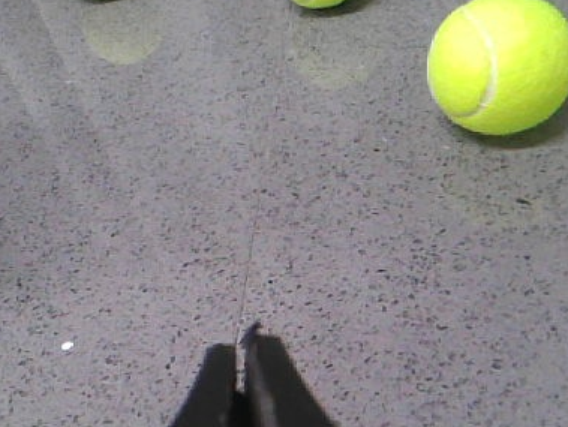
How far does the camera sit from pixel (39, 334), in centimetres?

33.2 cm

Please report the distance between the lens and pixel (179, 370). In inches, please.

11.9 in

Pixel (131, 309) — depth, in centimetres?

33.3 cm

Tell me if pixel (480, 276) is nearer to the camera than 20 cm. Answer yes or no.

no

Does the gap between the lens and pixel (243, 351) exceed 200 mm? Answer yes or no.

yes

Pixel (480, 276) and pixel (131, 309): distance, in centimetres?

15.2 cm

